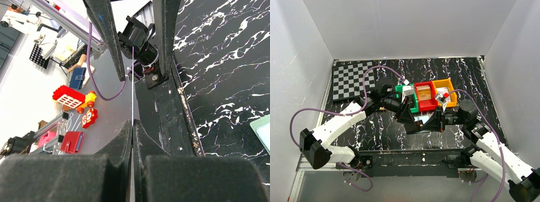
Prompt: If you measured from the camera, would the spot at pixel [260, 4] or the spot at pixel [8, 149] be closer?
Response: the spot at pixel [260, 4]

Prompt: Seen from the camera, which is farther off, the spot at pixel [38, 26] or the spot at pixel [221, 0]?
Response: the spot at pixel [38, 26]

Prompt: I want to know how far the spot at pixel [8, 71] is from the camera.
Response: around 226.8 cm

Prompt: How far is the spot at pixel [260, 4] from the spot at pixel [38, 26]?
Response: around 130.8 cm

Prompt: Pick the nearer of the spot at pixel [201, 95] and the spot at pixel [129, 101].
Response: the spot at pixel [201, 95]

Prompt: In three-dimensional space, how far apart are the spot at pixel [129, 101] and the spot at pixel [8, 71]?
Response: around 235.5 cm

